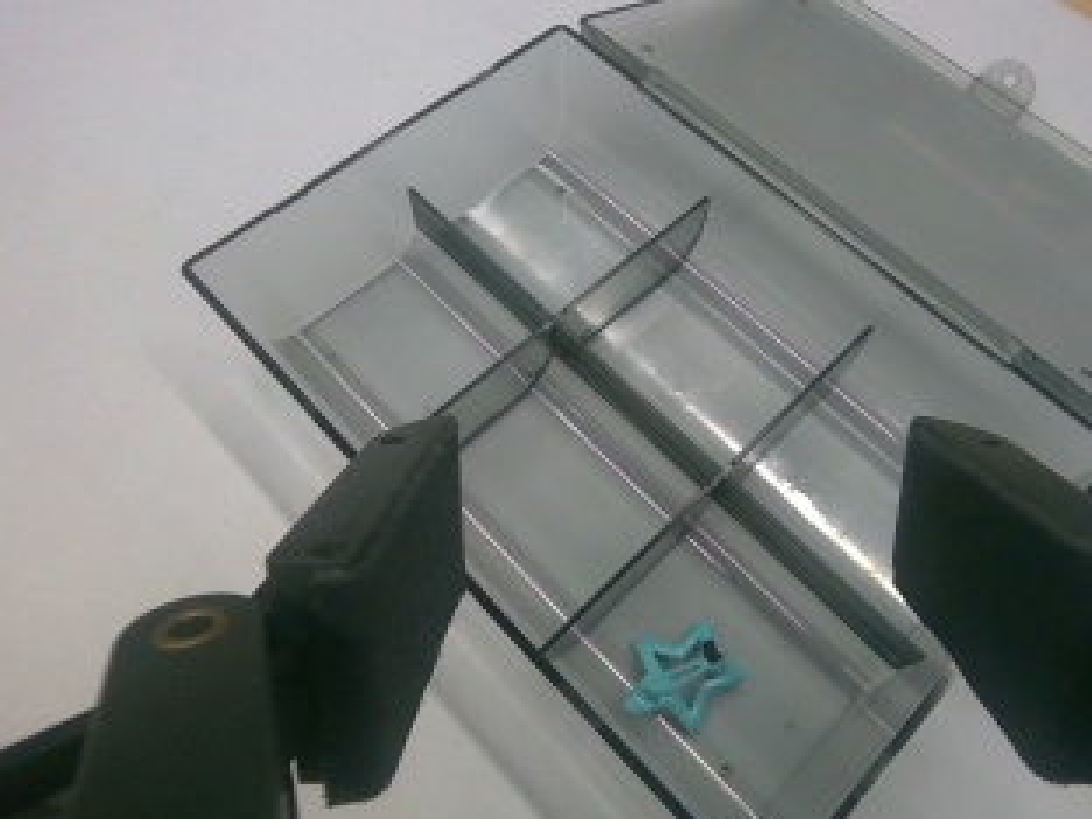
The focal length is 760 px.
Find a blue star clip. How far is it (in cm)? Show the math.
Location: (684, 673)
Endpoints: (642, 712), (713, 634)
Size in the image = √((713 - 642)² + (712 - 634)²) = 105 px
Real size ≈ 2.5 cm
Depth = focal length · real size / size in the image = 760 · 2.5 / 105 = 18.1 cm
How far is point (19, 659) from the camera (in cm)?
18.1
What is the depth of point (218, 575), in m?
0.191
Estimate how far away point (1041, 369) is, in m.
0.177
